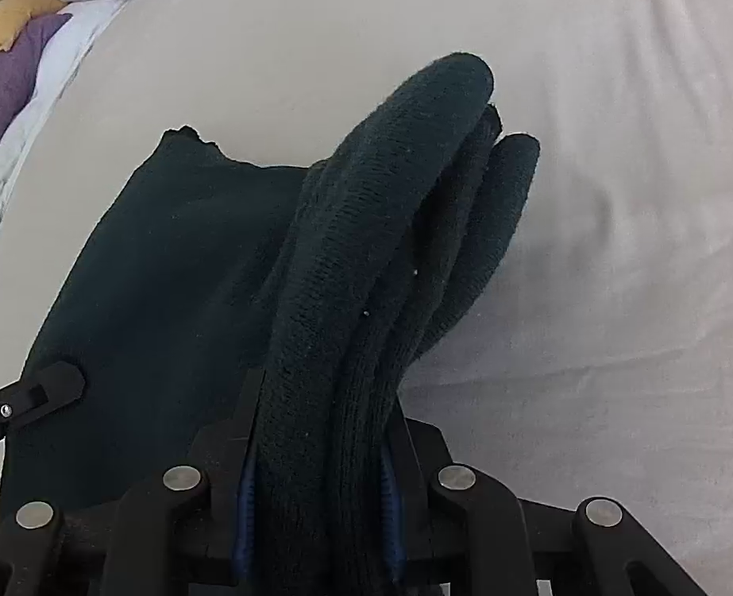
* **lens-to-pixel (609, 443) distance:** 16.7 cm
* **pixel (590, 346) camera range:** 18.5 cm
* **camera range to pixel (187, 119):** 42.7 cm
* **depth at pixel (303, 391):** 10.6 cm
